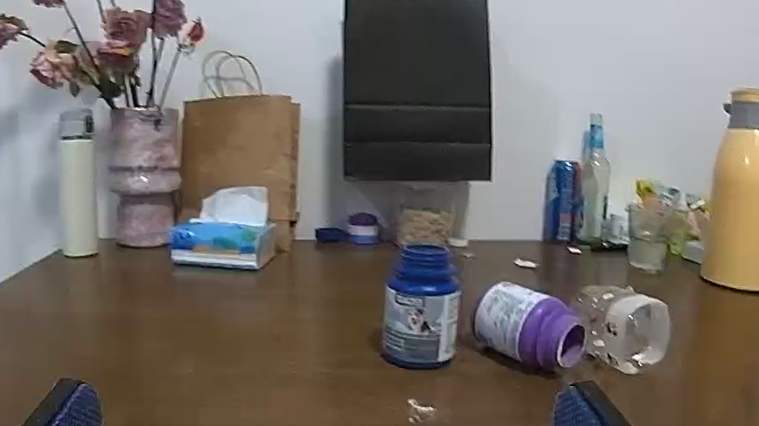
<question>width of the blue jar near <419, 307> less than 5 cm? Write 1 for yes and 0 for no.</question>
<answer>0</answer>
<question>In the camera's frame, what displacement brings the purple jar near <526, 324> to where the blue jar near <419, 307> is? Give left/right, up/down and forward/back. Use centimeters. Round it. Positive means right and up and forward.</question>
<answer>(-9, 2, 1)</answer>
